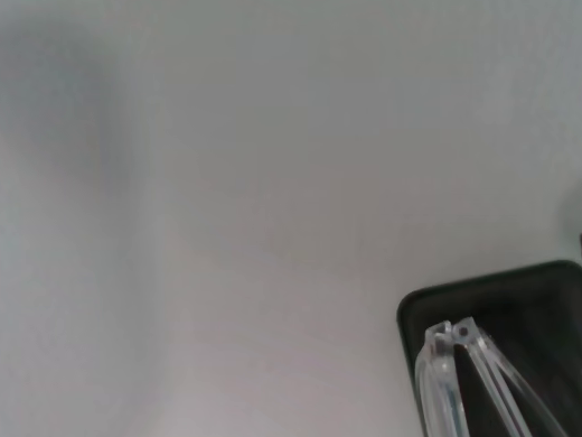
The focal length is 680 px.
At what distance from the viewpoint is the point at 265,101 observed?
0.916 ft

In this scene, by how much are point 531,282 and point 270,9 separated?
152 mm

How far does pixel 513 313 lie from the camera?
0.761 feet

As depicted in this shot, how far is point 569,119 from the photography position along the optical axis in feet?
0.852

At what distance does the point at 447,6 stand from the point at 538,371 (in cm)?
14.8

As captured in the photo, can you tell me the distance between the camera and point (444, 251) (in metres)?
0.256

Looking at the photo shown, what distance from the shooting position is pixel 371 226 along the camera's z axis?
26.2cm

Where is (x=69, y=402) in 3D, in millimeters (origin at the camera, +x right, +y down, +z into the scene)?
(-83, 69, 259)

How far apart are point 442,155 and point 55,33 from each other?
0.560ft

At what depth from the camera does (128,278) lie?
268 mm

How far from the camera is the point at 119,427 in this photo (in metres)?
0.255

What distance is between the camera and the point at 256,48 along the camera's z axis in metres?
0.284

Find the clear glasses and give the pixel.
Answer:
(456, 410)

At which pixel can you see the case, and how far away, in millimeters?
[486, 300], 235 millimeters

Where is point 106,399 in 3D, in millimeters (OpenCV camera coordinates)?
(-69, 68, 258)

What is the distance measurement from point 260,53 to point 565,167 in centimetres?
13.0
